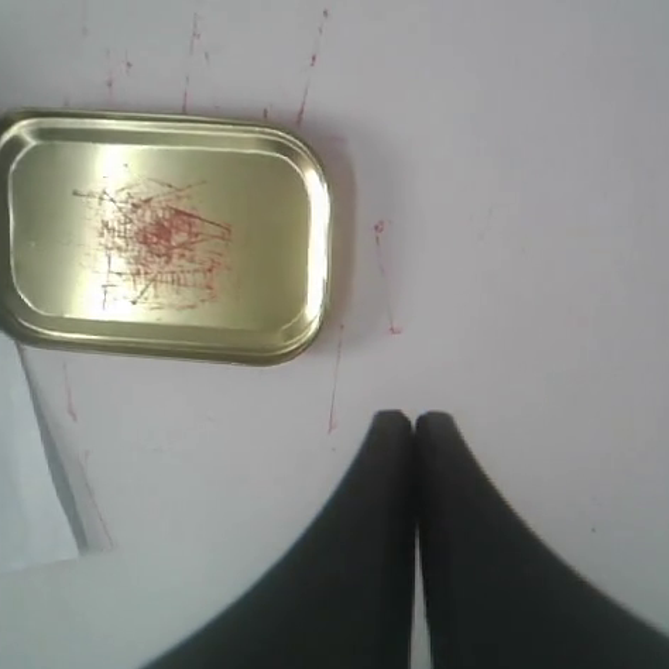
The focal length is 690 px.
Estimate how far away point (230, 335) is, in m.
0.26
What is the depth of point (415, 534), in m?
0.10
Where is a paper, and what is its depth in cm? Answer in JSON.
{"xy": [0, 467], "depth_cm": 28.5}
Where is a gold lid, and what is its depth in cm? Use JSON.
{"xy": [154, 233], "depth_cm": 26.4}
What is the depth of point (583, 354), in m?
0.25
